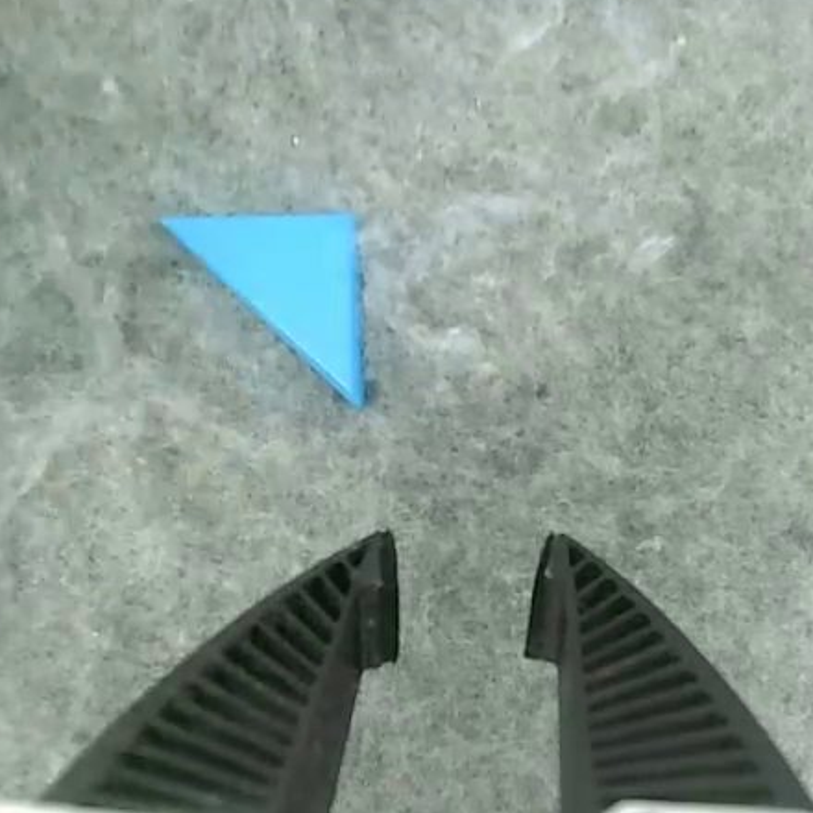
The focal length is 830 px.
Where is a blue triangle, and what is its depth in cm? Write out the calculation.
Location: (289, 265)
Edge pixels: (260, 315), (351, 218)
Apparent size = sqrt((351 - 260)**2 + (315 - 218)**2) = 133 px
Actual size ~ 2.3 cm
Distance from the camera = focal length * actual size / apparent size = 830 * 2.3 / 133 = 14.4 cm
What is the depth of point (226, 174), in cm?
15.3
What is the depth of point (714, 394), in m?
0.169
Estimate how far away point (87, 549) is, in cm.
14.4
